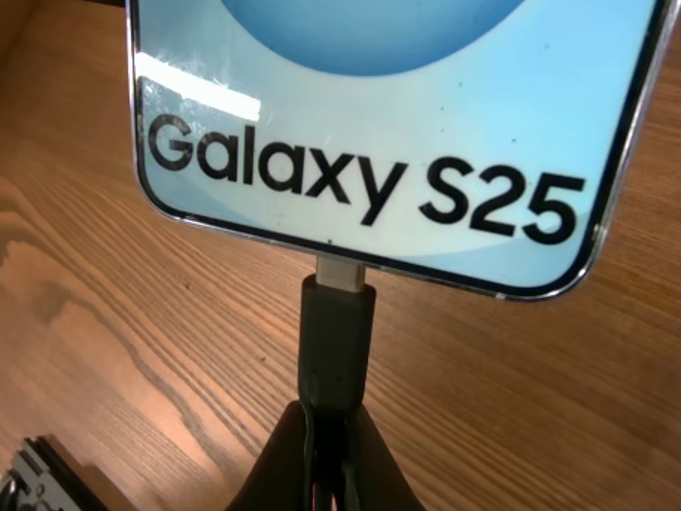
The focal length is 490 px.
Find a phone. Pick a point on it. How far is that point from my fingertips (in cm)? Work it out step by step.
Where the fingertips would meet: at (326, 425), depth ≈ 9.5 cm
Phone: at (386, 122), depth ≈ 6.3 cm
Ahead = object depth − fingertip depth = 6.3 − 9.5 = -3.2 cm
Right of the fingertips ≈ 0.8 cm
Down from the fingertips ≈ -5.1 cm
Distance = √(ahead² + right² + down²) = √((-3.2)² + 0.8² + (-5.1)²) = 6.1 cm
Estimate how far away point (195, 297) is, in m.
0.43
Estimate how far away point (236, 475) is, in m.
0.37
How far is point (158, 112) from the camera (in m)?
0.07
